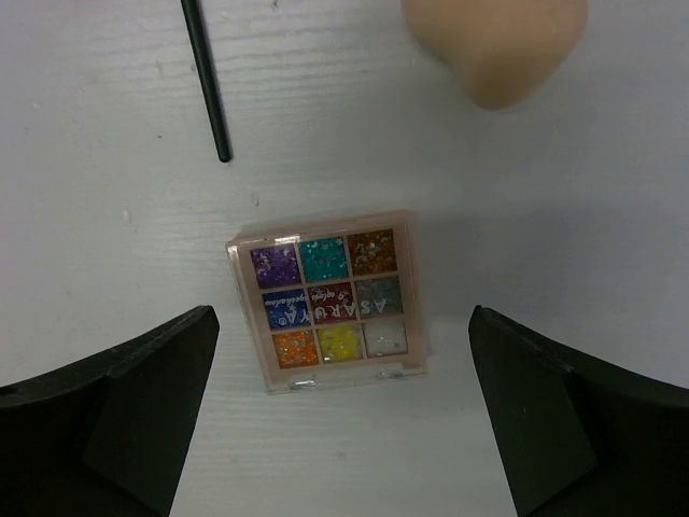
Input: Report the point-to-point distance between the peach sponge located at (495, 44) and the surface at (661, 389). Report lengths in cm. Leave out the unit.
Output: 9
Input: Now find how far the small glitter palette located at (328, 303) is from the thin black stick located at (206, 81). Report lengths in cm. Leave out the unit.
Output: 9
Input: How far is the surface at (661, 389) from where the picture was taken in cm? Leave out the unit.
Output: 8
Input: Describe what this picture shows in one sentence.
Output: A square makeup palette lies on a pale surface between two black gripper fingers, with a thin black stick and a smooth peach-coloured object near the top edge.
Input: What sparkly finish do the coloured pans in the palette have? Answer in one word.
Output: Glitter
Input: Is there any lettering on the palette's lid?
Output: Yes, there is white lettering on the lid.
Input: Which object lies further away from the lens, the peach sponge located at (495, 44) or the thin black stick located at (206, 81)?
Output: thin black stick
